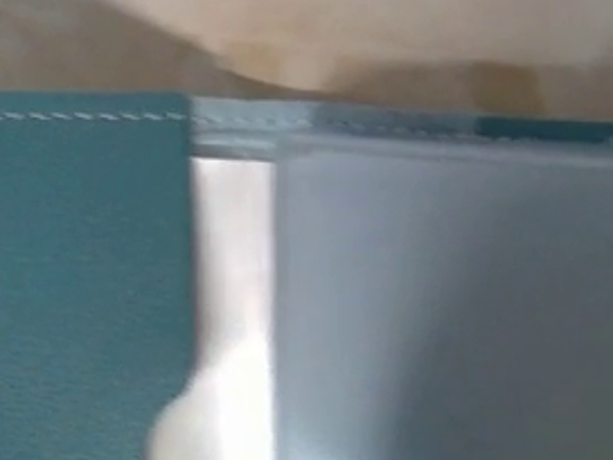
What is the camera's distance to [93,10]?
0.447 feet

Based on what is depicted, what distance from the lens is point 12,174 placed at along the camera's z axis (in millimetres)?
124

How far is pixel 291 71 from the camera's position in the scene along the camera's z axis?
0.120 m

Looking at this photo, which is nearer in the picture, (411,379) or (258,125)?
(411,379)

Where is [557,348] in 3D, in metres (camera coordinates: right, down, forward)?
(0.026, 0.012, 0.091)

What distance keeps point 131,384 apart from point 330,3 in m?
0.061

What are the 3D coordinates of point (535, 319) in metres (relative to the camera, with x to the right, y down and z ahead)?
(0.024, 0.009, 0.091)

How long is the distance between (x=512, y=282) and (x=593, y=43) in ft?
0.099

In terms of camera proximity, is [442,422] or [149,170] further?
[149,170]

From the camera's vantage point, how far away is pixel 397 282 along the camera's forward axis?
0.098 m

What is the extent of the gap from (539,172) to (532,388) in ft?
0.075

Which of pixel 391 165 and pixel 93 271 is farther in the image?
pixel 93 271

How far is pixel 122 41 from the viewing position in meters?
0.134

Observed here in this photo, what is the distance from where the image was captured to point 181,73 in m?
0.130

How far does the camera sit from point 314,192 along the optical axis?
0.104 meters

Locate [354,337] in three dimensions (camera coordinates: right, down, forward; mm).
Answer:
(6, 12, 102)

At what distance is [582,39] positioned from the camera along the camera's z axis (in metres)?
0.100

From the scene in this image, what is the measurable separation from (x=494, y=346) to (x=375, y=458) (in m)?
0.021

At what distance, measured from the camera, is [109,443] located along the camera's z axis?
131mm

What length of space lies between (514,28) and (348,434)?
52 millimetres
